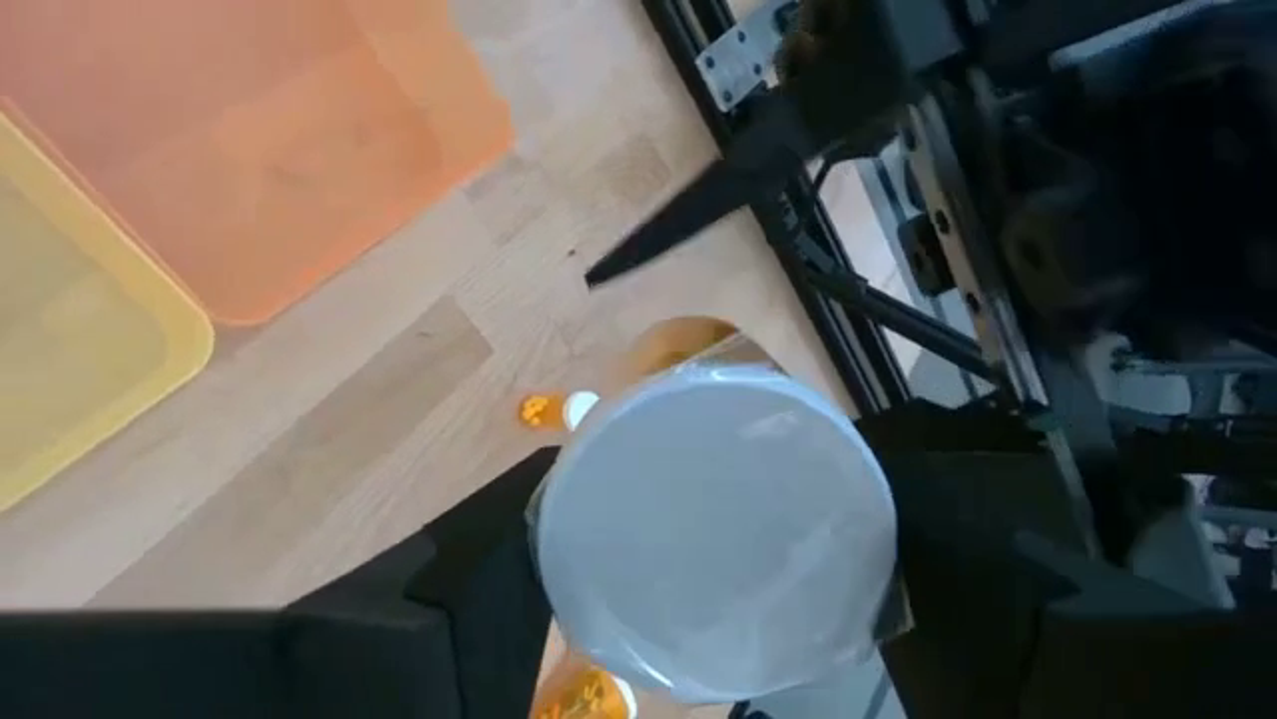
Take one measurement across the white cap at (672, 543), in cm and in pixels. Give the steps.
Physical span ≈ 4.6 cm
Endpoints: (541, 581), (889, 483)
Span in pixels = sqrt((889 - 541)^2 + (581 - 483)^2) = 362 px
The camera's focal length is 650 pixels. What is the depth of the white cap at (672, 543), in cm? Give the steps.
Distance from the camera = focal length * physical span / span in pixels = 650 * 4.6 / 362 = 8.3 cm
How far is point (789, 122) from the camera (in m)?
0.13
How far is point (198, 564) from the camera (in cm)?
31.1
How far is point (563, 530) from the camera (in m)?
0.08
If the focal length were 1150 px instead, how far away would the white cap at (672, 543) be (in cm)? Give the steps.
Distance from the camera = focal length * physical span / span in pixels = 1150 * 4.6 / 362 = 14.6 cm
